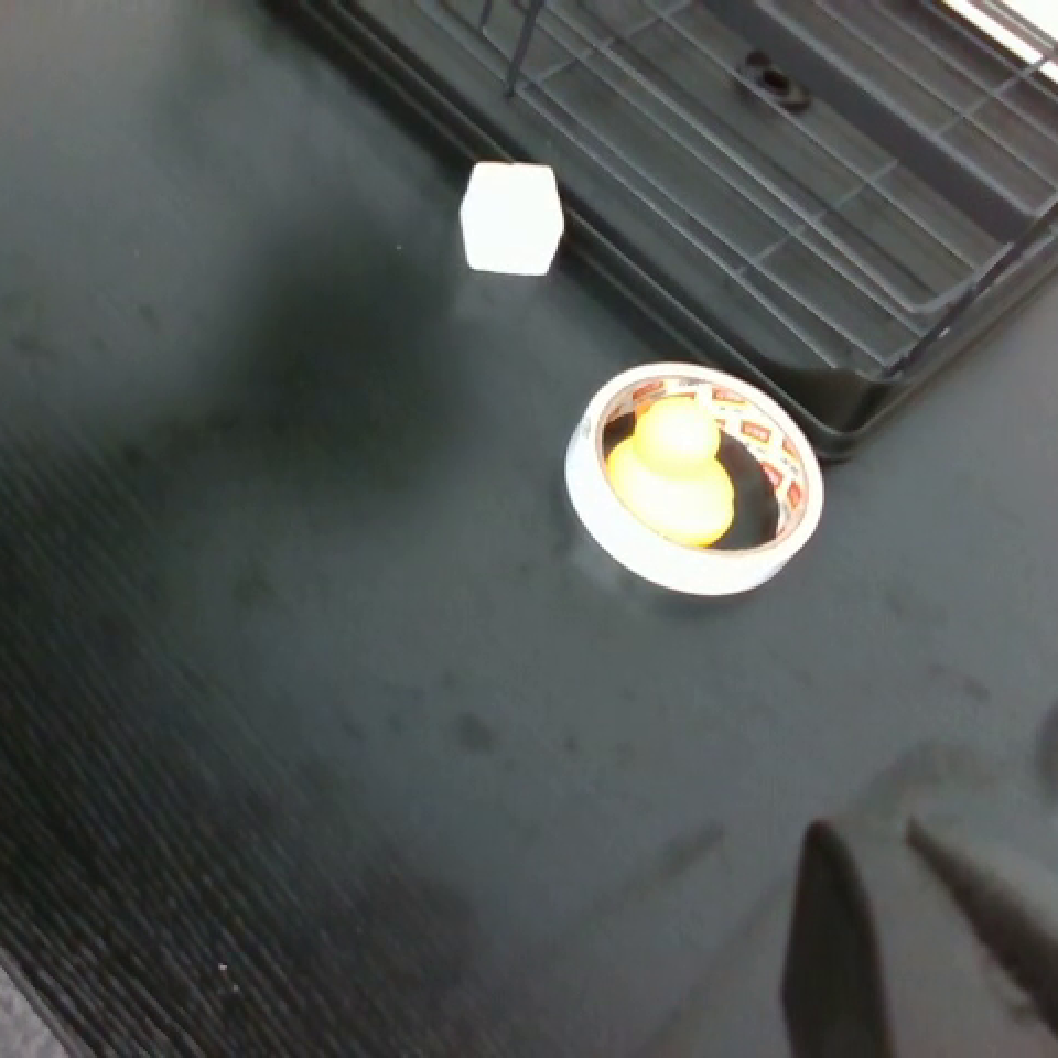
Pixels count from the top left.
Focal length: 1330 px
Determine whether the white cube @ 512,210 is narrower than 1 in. nope
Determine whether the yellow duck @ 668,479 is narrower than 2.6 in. yep
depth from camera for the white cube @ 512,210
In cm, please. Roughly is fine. 55 cm
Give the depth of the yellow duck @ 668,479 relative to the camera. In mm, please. 497 mm
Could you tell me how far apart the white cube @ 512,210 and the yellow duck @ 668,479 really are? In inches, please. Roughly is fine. 5 in
